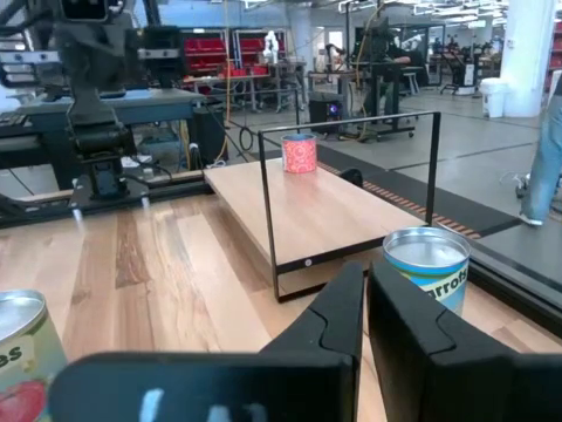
how much left or right till im lined up with the can at 8,358
[m]
=> Left by 0.197 m.
In the end effector frame, what up/down move lines me up with the can at 8,358, in m?
=> Down by 0.100 m.
would 0.04 m of forward travel leave the gripper short of the can at 8,358
=> Yes.
